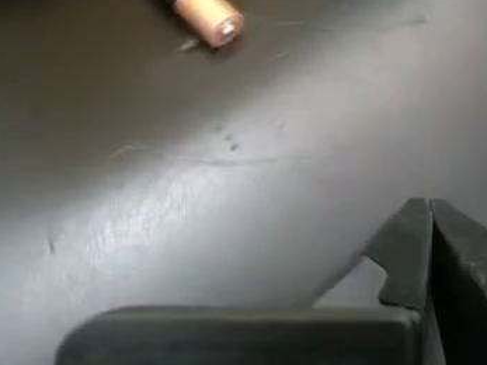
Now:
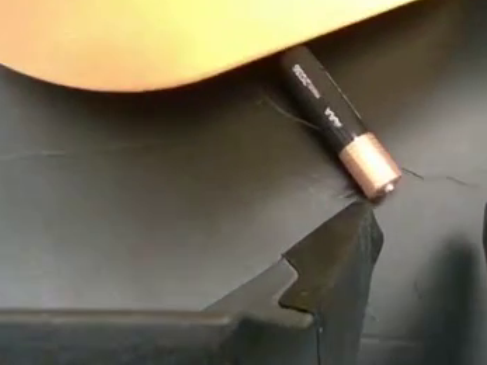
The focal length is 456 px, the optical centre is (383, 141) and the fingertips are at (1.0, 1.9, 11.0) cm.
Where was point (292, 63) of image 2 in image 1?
out of view
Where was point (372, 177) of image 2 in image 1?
[207, 20]
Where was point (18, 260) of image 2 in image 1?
out of view
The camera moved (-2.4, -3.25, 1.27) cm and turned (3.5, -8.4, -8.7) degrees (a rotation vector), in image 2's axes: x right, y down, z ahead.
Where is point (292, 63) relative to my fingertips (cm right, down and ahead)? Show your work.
Same point in image 1: out of view, so can't triangulate
Depth ≈ 12.2 cm
Right of the camera = (x − centre x) × depth / focal length = (292 − 383) × 12.2 / 456 = -2.4 cm
Down from the camera = (y − centre y) × depth / focal length = (63 − 141) × 12.2 / 456 = -2.1 cm
From the fingertips = (right, down, depth) − fingertips = (-2.4, -2.1, 12.2) − (1.0, 1.9, 11.0) = (-3.4, -4.0, 1.2) cm
If I closed now, would that point be between the fingertips? no
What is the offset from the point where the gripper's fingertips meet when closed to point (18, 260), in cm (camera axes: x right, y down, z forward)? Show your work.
Same point in image 1: out of view, so can't triangulate
Depth ≈ 9.6 cm
Right of the camera = (x − centre x) × depth / focal length = (18 − 383) × 9.6 / 456 = -7.7 cm
Down from the camera = (y − centre y) × depth / focal length = (260 − 141) × 9.6 / 456 = 2.5 cm
From the fingertips = (right, down, depth) − fingertips = (-7.7, 2.5, 9.6) − (1.0, 1.9, 11.0) = (-8.7, 0.6, -1.4) cm
If I closed now, would that point be between the fingertips? no
